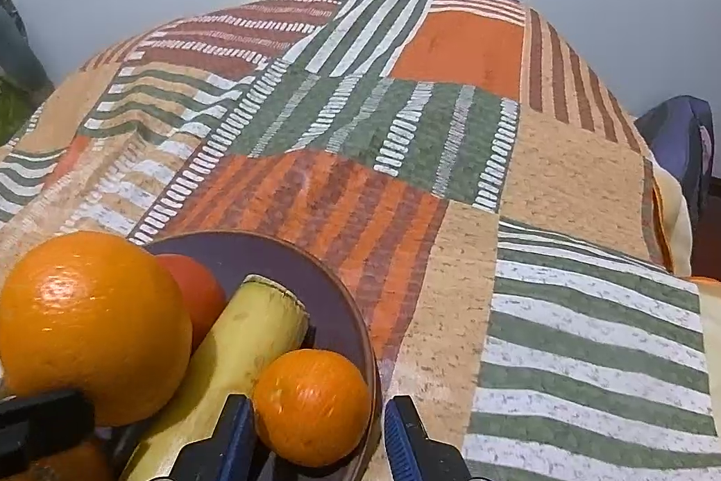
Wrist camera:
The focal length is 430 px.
Q: For a 2.3 centimeters opening, is the orange at [311, 401] narrow enough?
A: No
